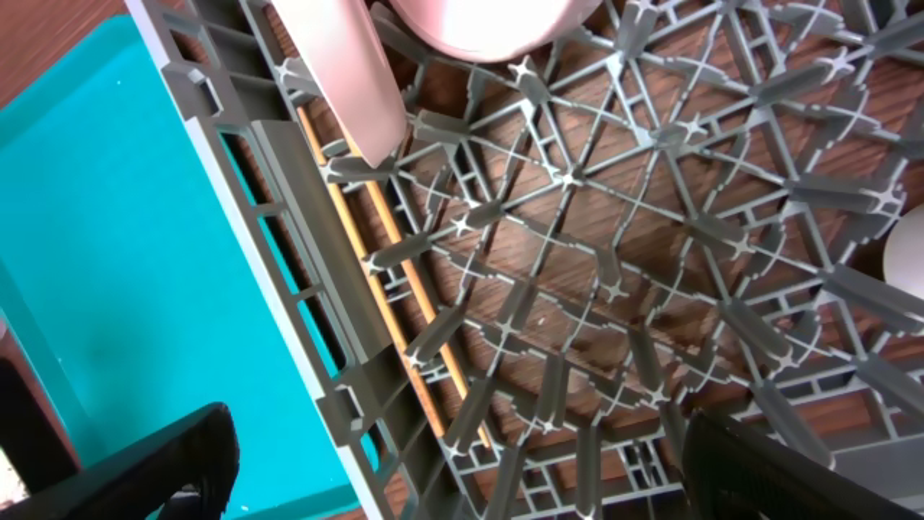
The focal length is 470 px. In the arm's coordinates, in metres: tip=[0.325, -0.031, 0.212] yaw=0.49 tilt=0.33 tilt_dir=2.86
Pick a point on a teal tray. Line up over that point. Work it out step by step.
Teal tray: pixel (133, 305)
Going straight down, the gripper lands at: (540, 250)
Error right in the picture ≈ -0.345 m
Error up in the picture ≈ -0.070 m
Picture right, in the arm's axes = (cos(yaw), sin(yaw)) = (cos(0.49), sin(0.49)) = (0.882, 0.471)
Picture up, in the arm's axes = (-sin(yaw), cos(yaw)) = (-0.471, 0.882)
Move = error right × picture right + error up × picture up = -0.345 × (0.882, 0.471) + (-0.070) × (-0.471, 0.882) = (-0.271, -0.224) m
Target = tip + move = (0.325, -0.031) + (-0.271, -0.224) = (0.054, -0.255) m
Distance to move = √((-0.271)² + (-0.224)²) = 0.352 m
Lined up before moving (within 0.02 m)? 0.352 ≥ 0.02, so no
